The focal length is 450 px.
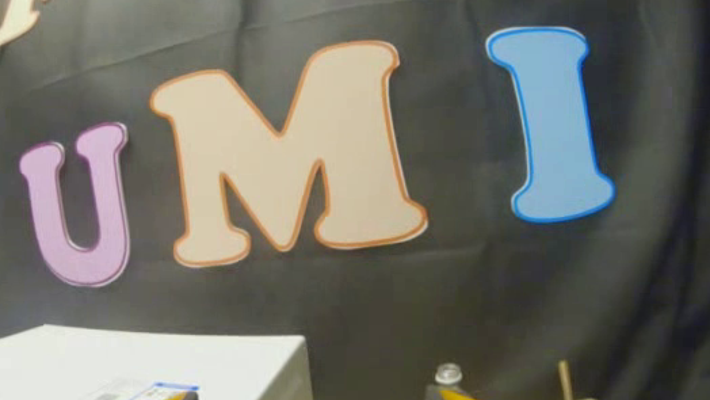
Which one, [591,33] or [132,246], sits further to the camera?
[132,246]

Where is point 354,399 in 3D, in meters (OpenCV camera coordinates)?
(0.006, 0.330, 0.580)

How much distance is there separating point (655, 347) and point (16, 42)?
141.9 cm

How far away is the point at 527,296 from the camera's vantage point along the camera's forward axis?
0.56 m

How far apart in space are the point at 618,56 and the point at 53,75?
998 millimetres

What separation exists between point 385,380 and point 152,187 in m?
0.48

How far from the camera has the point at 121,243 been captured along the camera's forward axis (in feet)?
2.06

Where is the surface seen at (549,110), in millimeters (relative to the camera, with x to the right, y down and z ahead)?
(271, -140, 551)

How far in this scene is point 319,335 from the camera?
58.3cm

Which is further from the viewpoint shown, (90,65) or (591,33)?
(90,65)

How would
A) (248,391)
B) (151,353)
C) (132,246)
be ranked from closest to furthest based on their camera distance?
(248,391), (151,353), (132,246)

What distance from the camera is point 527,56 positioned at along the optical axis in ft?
1.82

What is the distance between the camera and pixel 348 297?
1.895 ft

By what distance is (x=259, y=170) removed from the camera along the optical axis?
58.8 centimetres

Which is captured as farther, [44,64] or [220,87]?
[44,64]

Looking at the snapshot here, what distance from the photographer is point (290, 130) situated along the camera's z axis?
58.5cm

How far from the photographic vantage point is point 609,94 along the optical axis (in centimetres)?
54.1

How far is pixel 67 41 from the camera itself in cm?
67.5

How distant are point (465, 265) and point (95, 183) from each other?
60.0 centimetres

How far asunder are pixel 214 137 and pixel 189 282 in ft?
0.81

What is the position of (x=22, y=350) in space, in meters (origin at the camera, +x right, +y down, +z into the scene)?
(-0.413, 0.214, 0.398)

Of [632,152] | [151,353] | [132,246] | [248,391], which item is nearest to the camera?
[248,391]

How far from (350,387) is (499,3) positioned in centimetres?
67.2
